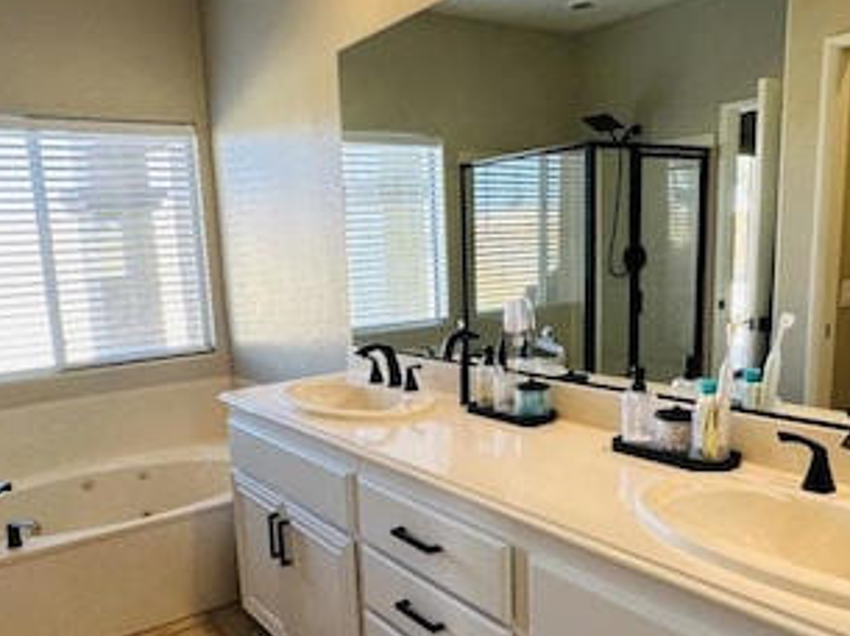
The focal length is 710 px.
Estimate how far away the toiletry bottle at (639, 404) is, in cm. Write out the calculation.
Edge pixels: (640, 365), (634, 444)
Physical span ≈ 18.1 cm
Span in pixels = √((640 - 634)² + (444 - 365)²) = 79 px
Depth = focal length · physical span / span in pixels = 710 · 18.1 / 79 = 162.7 cm
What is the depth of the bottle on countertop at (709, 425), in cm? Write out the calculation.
Edge pixels: (711, 379), (708, 462)
Physical span ≈ 16.9 cm
Span in pixels = √((711 - 708)² + (462 - 379)²) = 83 px
Depth = focal length · physical span / span in pixels = 710 · 16.9 / 83 = 144.6 cm
